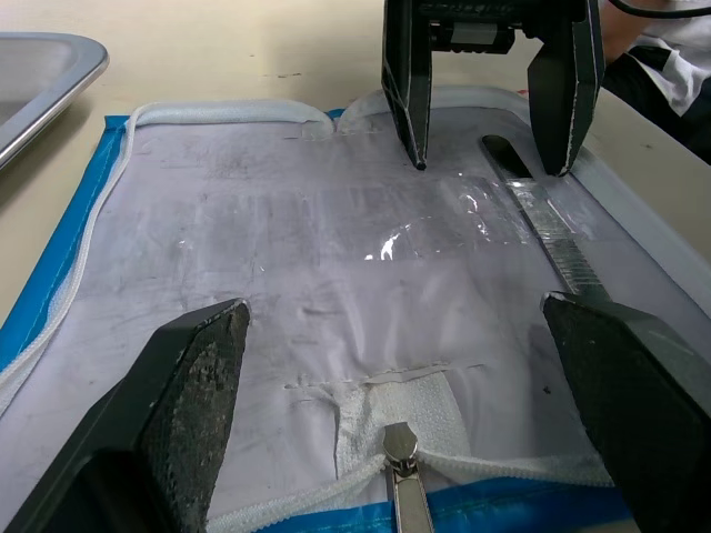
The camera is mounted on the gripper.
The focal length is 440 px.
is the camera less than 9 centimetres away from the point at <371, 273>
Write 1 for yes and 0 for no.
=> 0
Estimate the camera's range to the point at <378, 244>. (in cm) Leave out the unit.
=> 12.2
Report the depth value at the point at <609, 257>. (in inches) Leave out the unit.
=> 4.6
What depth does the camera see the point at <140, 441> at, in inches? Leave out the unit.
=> 2.1
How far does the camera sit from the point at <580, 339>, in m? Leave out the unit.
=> 0.084
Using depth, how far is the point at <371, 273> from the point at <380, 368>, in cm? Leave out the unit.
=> 2.8
